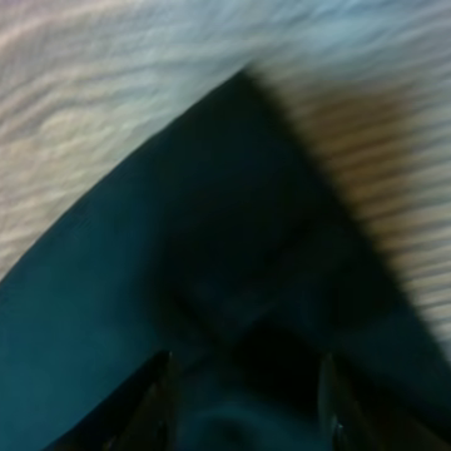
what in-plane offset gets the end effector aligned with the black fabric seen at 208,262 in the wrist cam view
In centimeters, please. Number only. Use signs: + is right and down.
-1.0, -1.8
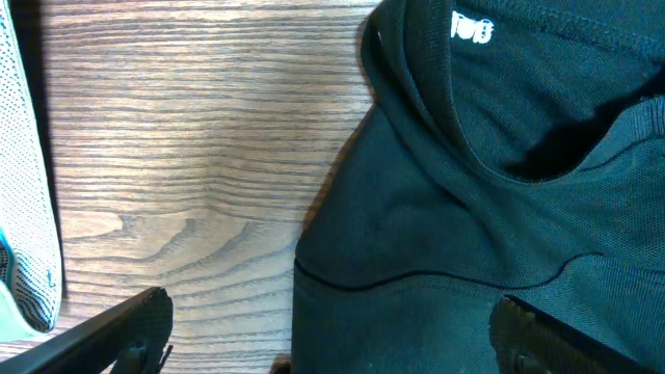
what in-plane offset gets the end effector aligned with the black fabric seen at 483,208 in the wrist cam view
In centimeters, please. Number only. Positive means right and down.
+6.5, -0.1
